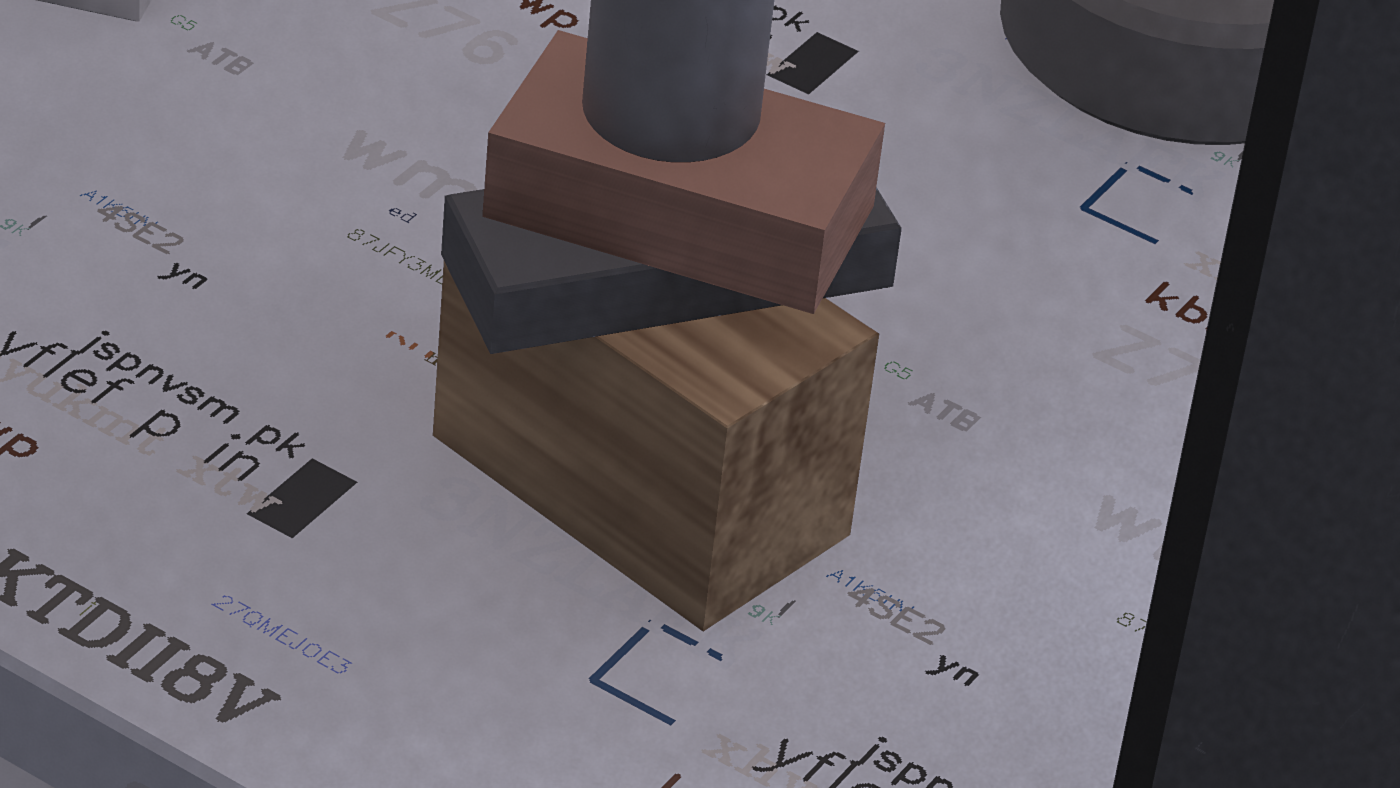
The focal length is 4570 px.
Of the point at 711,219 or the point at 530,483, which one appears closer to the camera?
the point at 711,219

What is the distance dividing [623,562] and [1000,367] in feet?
0.36

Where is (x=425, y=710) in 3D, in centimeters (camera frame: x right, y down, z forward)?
(-5.5, 6.3, 90.9)

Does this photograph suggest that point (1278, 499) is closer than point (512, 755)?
Yes

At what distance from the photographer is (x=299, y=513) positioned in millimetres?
950

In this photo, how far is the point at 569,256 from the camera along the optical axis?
906 mm

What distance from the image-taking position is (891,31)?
3.602ft

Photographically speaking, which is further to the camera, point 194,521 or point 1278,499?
point 194,521

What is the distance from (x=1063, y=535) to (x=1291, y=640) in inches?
12.45

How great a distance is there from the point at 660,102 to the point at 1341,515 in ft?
0.92

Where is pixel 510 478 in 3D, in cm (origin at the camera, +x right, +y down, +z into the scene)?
(-4.0, 1.8, 95.7)

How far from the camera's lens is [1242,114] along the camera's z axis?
106.4 centimetres

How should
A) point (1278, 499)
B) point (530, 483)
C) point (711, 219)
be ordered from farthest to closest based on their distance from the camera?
point (530, 483) → point (711, 219) → point (1278, 499)

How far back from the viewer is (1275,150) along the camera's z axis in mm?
581

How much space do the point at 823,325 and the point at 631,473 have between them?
4.9 cm

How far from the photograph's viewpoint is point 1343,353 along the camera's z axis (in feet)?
2.01

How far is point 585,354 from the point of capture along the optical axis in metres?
0.92

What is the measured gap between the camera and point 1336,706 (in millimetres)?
666

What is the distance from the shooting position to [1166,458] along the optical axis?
0.99 m

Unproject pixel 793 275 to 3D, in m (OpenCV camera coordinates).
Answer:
(0.018, -0.023, 0.894)

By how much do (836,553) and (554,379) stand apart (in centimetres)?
7.2

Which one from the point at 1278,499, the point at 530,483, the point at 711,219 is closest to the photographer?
the point at 1278,499

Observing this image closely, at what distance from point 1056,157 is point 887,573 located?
154 mm
